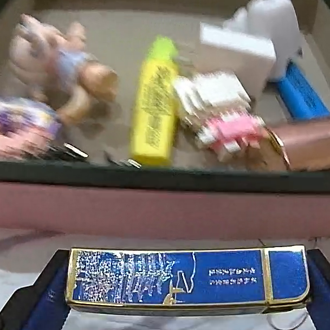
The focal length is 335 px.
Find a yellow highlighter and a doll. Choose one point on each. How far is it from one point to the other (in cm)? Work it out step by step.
Yellow highlighter: at (155, 103), depth ≈ 20.0 cm
Doll: at (64, 62), depth ≈ 18.0 cm
Gap across the image ≈ 5.7 cm
Depth gap = 20.0 - 18.0 = 2.0 cm
Straight-line distance = sqrt(gap across the image^2 + depth gap^2) = sqrt(5.7^2 + 2.0^2) = 6.0 cm
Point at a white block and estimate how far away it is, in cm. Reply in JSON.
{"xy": [237, 52], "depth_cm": 20.1}
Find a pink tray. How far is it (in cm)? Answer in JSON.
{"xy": [171, 206], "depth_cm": 14.4}
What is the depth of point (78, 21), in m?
0.266
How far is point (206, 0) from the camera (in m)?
0.290
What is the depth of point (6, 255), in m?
0.149
